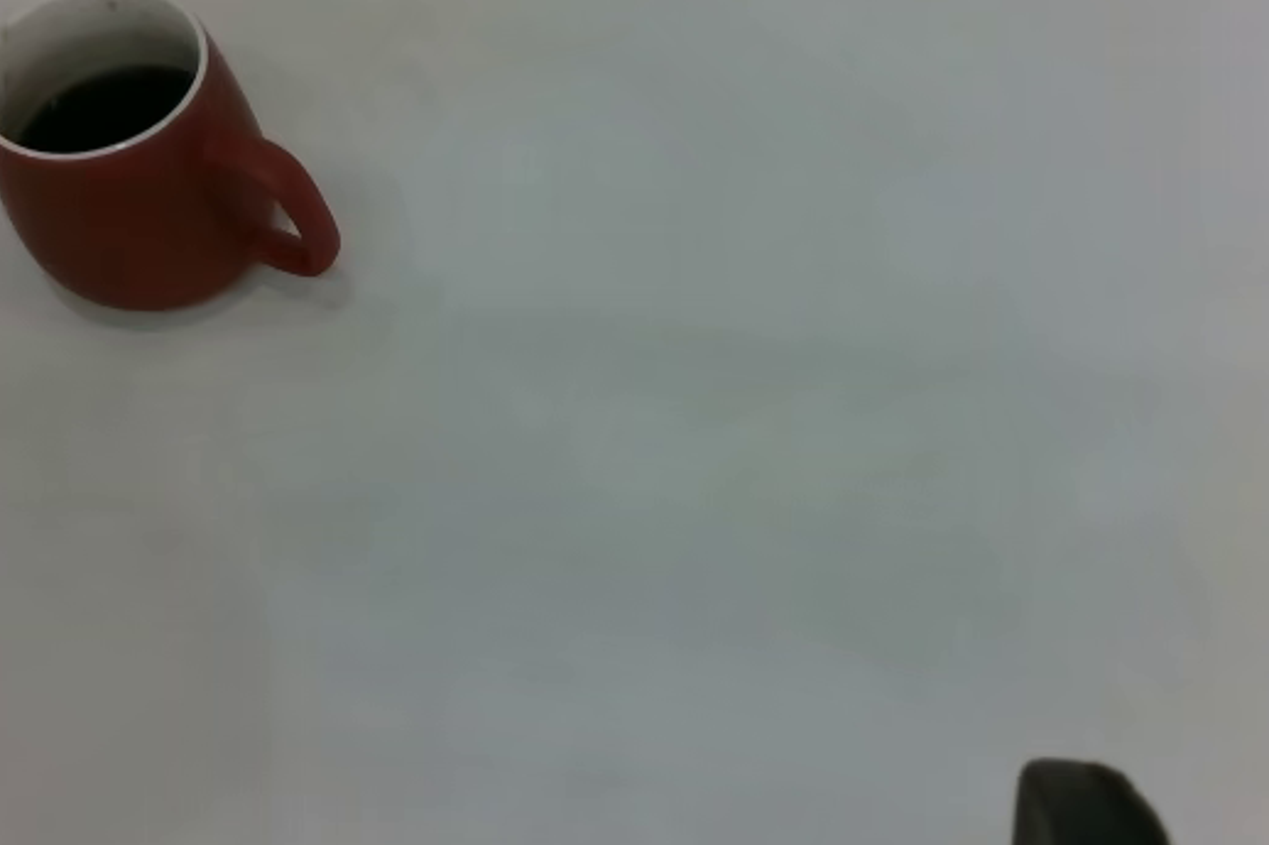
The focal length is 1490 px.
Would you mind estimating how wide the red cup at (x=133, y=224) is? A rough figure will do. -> 10 cm
